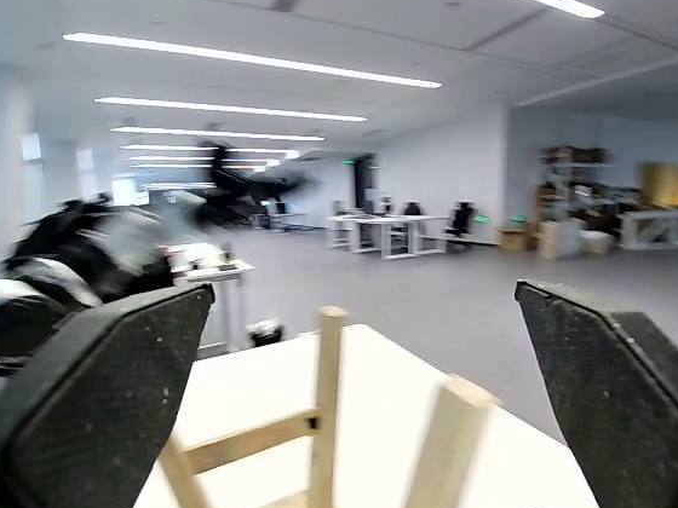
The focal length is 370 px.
Is the gap between the camera and the point at (426, 439) smaller than 500 millimeters? True or false?
Answer:
true
The point at (362, 339) closer than 360 millimeters to the lens? True or false?
Answer:
false
Length of the straight line joining the point at (426, 439) and the point at (224, 226)? I need it in mm.
Answer:
Somewhere around 344 millimeters.
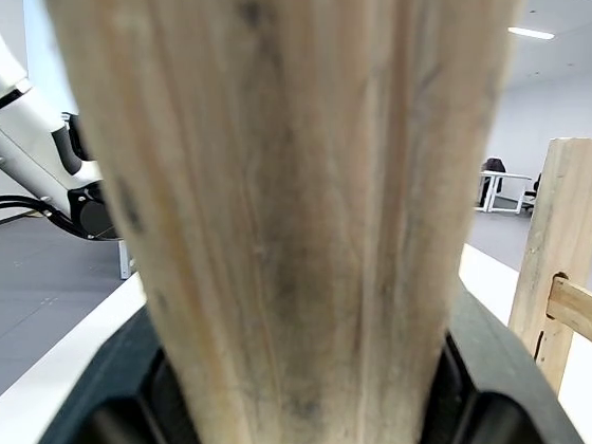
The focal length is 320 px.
Is the gap between the camera and the point at (86, 195) smaller than 130 millimeters? True or false?
Answer:
false
The point at (529, 261) closer than 170 millimeters to the lens? True or false?
Answer:
false
Length of the straight line joining the point at (29, 136) and the point at (44, 163)? I need it in mm.
Answer:
Somewhere around 24 millimeters.
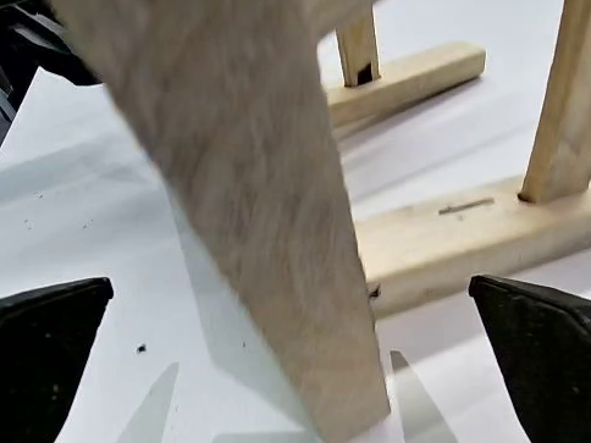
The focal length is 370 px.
Is the gap between the camera and the point at (460, 259) smaller than 60 millimeters? True or false?
Answer:
false
The point at (198, 430) closer than 64 millimeters to the lens? True or false?
Answer:
false
Length of the straight line joining the point at (198, 430) and the point at (322, 427)? I need it in mm.
Answer:
Somewhere around 50 millimeters.
